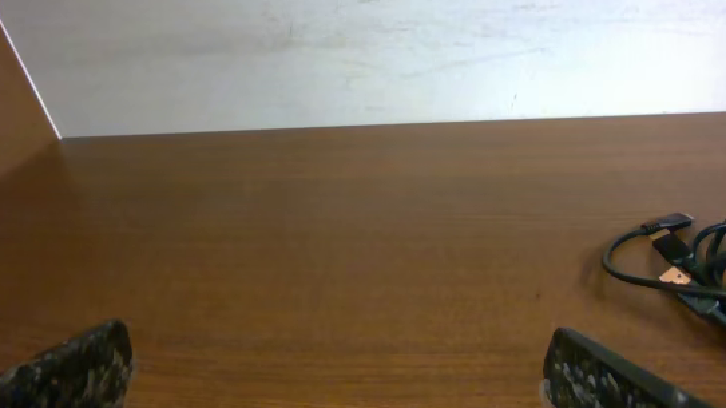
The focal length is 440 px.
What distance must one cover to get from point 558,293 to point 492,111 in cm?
34.0

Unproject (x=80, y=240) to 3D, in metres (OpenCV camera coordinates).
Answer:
(-0.297, 0.038, 0.444)

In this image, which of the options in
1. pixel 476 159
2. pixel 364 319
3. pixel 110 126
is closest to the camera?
pixel 364 319

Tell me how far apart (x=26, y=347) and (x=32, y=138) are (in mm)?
456

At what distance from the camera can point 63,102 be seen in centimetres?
65.6

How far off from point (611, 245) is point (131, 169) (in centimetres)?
56.9

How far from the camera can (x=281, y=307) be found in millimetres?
345

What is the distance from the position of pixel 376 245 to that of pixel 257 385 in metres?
0.16

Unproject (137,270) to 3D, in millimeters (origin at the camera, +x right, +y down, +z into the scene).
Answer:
(-210, 62, 395)

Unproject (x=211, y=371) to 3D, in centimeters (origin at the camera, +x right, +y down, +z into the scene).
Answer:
(-10.5, 11.5, 29.8)

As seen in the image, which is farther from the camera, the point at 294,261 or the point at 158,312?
the point at 294,261

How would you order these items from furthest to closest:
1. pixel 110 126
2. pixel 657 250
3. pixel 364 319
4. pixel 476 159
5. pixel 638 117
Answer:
pixel 110 126 > pixel 638 117 > pixel 476 159 > pixel 657 250 > pixel 364 319

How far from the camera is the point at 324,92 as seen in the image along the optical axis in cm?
61.5

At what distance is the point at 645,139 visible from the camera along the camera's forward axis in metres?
0.53

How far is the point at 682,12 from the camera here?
1.713ft

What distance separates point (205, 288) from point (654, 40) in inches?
23.39

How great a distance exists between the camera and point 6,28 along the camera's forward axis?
597mm

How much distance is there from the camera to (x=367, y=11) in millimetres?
549

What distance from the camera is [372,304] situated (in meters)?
0.34

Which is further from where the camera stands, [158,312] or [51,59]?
[51,59]

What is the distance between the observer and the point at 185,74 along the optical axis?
2.019 ft

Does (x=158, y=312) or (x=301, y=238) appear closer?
(x=158, y=312)

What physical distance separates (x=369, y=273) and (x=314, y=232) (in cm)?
8.3
